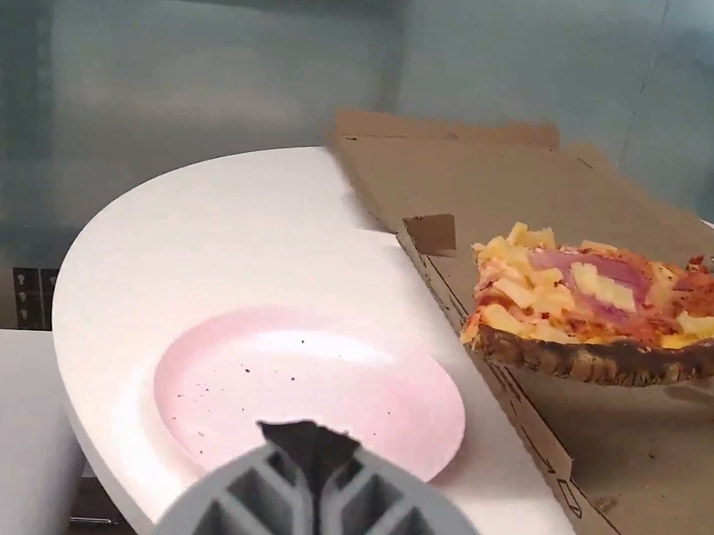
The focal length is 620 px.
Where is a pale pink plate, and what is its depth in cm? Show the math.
Pixel: (246, 367)
Endpoints: (154, 385), (461, 397)
Span in pixels = √((461 - 154)² + (397 - 385)²) = 307 px
Physical span ≈ 19.2 cm
Depth = focal length · physical span / span in pixels = 620 · 19.2 / 307 = 38.8 cm
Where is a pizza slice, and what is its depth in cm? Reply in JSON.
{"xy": [591, 310], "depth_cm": 28.9}
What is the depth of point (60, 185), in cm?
102.0
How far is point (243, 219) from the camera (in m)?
0.632
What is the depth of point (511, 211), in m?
0.768
